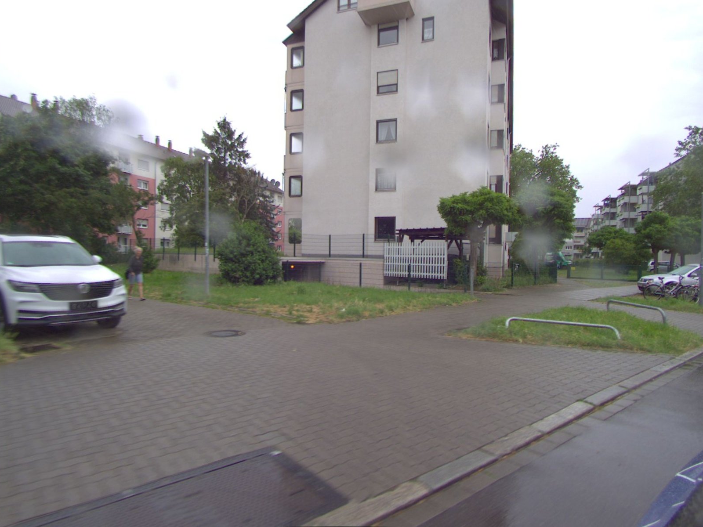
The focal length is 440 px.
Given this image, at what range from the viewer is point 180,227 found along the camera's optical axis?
60.4ft

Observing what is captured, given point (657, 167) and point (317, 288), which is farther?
point (657, 167)

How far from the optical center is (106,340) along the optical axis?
287 inches

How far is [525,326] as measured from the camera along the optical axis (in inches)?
329

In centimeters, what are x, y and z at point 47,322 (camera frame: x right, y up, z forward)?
(-486, -91, 686)

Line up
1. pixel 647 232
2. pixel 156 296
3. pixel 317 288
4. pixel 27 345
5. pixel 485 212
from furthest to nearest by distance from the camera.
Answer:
1. pixel 647 232
2. pixel 485 212
3. pixel 317 288
4. pixel 156 296
5. pixel 27 345

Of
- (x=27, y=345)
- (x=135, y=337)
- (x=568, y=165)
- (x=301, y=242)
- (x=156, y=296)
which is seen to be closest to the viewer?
(x=27, y=345)

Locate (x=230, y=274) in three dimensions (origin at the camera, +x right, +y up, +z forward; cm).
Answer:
(-520, -44, 1855)

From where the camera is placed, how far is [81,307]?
7.14 m

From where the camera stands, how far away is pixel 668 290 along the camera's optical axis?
53.5 ft

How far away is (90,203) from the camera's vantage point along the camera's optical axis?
30.8 metres

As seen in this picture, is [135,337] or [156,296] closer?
[135,337]

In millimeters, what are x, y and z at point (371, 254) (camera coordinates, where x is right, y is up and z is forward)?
(1161, 542, 25608)

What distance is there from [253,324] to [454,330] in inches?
163

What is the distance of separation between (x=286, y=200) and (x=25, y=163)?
1960 centimetres

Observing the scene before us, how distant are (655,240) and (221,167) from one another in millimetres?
43354

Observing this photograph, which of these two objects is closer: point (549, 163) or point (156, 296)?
point (156, 296)

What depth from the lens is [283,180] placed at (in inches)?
1136

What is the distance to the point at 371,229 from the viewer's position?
84.0 feet

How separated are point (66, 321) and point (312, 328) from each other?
4.24m

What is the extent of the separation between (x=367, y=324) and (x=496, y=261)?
19.9 metres

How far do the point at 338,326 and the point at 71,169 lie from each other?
106 feet

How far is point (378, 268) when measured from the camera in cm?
2182
